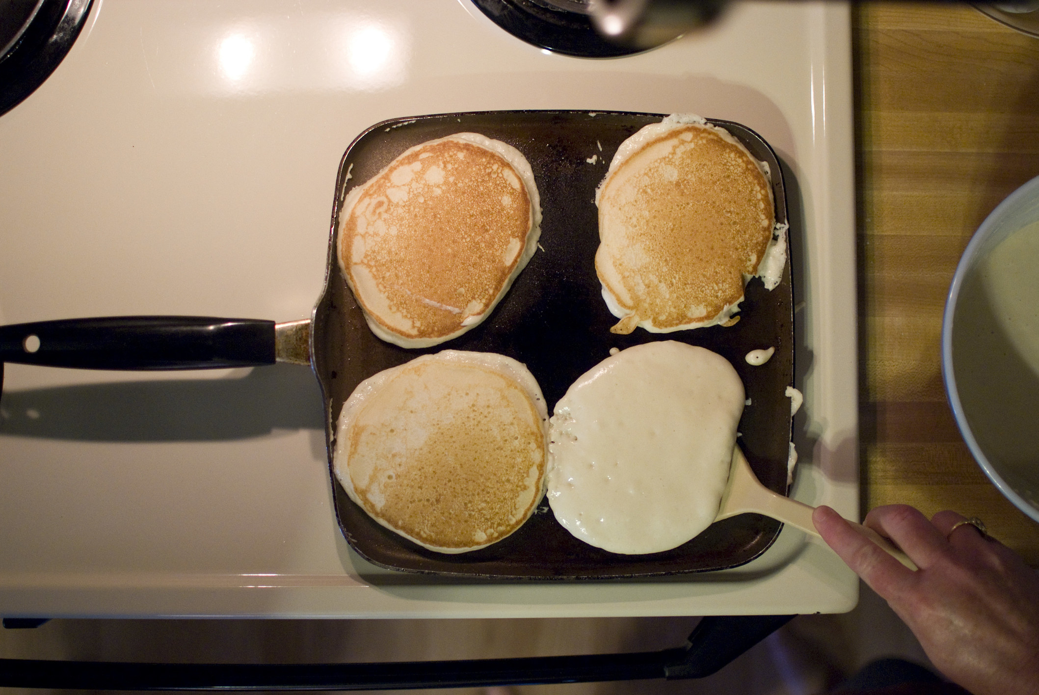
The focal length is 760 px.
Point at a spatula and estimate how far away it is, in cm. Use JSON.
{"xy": [782, 505], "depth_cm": 41.5}
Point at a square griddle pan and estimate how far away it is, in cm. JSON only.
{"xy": [557, 344], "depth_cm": 44.5}
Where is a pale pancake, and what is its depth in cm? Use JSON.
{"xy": [682, 227], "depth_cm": 44.2}
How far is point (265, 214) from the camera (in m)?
0.474
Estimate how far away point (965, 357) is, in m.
0.400
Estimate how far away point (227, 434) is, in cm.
46.6
